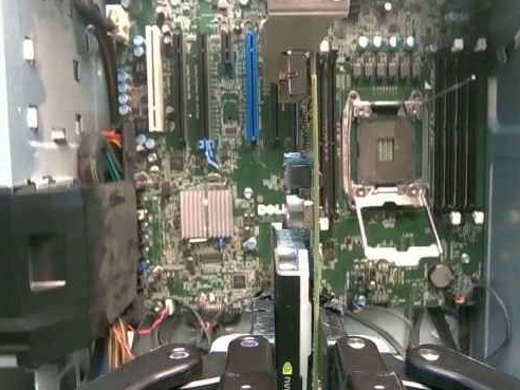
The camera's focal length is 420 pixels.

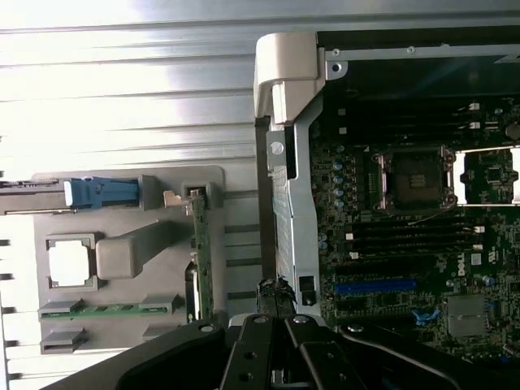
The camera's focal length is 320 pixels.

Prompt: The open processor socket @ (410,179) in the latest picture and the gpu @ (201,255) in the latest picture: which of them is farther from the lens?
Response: the open processor socket

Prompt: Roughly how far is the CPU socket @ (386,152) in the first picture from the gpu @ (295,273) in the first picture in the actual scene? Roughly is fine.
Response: 260 mm

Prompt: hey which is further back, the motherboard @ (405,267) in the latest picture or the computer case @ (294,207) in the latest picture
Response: the motherboard

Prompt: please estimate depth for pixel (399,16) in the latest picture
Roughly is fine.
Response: 368 mm

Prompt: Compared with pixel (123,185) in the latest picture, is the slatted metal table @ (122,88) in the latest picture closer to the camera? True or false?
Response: false

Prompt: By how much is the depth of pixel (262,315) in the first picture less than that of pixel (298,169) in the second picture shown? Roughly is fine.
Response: 85 mm

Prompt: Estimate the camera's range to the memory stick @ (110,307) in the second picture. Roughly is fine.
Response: 358 mm

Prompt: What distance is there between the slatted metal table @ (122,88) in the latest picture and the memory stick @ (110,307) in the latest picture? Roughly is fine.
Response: 250 mm

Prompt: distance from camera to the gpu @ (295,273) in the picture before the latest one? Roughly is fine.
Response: 127 mm

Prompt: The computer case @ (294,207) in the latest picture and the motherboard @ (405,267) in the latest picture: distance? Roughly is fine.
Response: 221 mm

